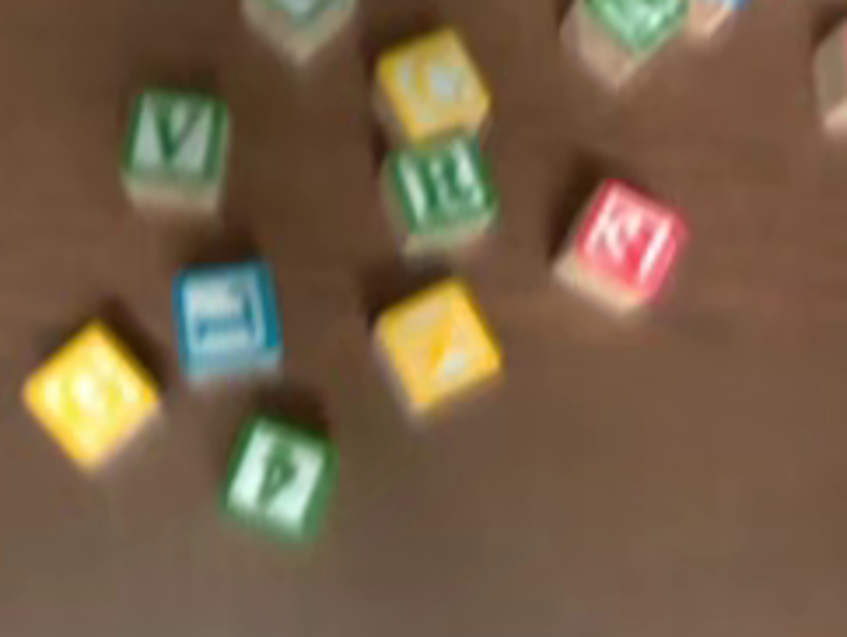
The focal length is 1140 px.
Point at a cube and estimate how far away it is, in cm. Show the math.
Location: (96, 400)
Edge pixels: (52, 357), (131, 436)
Size in the image = √((131 − 52)² + (436 − 357)²) = 112 px
Actual size ≈ 3.4 cm
Depth = focal length × actual size ÷ size in the image = 1140 × 3.4 ÷ 112 = 34.6 cm
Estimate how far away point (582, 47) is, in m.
0.41
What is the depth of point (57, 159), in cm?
39.6
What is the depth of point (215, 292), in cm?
35.7
